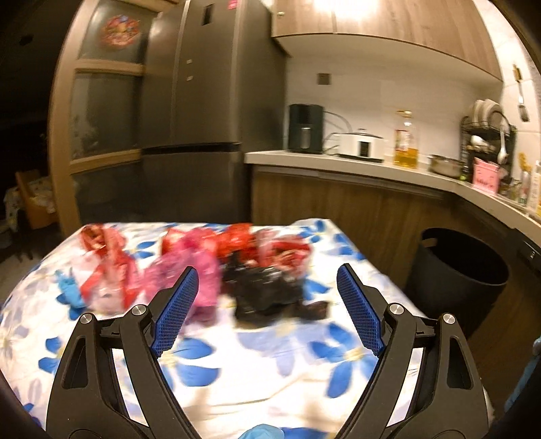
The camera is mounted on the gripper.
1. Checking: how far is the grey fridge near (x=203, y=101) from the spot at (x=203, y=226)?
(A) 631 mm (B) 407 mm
A
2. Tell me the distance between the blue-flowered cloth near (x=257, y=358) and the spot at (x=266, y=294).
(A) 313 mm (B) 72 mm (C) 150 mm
B
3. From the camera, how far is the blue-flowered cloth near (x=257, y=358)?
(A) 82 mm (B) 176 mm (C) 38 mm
B
